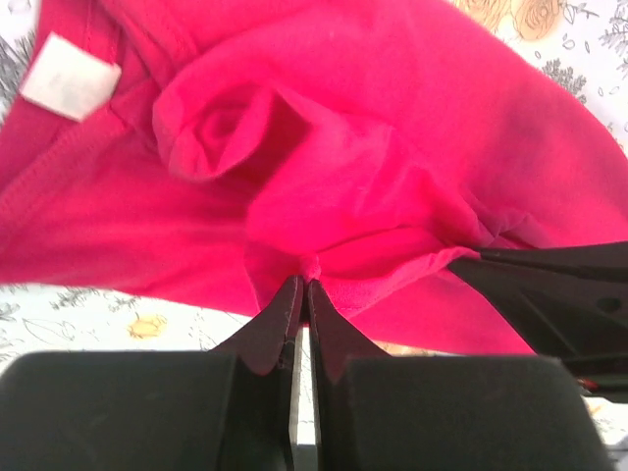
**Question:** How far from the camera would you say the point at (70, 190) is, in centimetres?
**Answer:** Somewhere near 16.2cm.

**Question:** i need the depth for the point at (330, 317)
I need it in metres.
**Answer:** Estimated at 0.099m.

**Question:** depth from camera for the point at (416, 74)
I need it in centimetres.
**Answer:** It's 18.5cm away.

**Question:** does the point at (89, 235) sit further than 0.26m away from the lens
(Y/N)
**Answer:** N

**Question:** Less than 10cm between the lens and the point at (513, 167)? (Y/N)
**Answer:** N

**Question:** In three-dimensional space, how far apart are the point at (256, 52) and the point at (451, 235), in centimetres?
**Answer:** I'd say 14.2cm.

